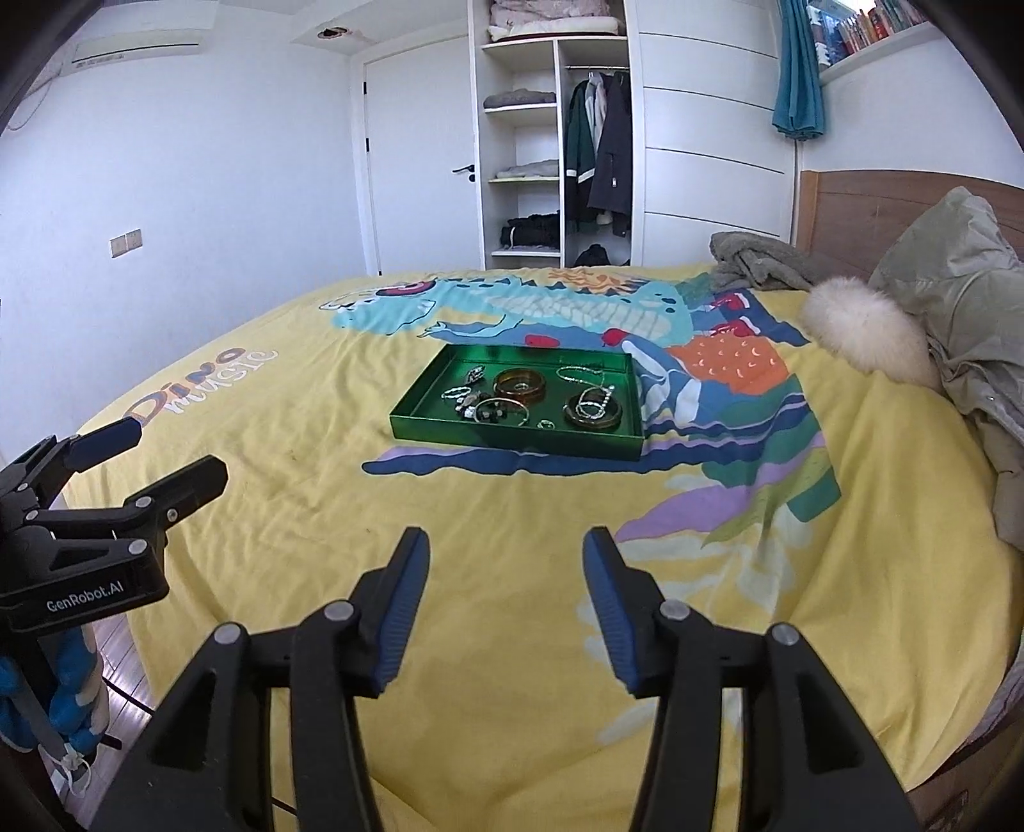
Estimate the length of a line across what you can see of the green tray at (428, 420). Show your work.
Real span ≈ 31.6 cm
Edge pixels: (409, 389), (639, 407)
Span in pixels = √((639 − 409)² + (407 − 389)²) = 231 px
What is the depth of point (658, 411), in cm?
48.2
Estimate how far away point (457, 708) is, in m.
0.22
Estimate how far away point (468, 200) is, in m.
2.14
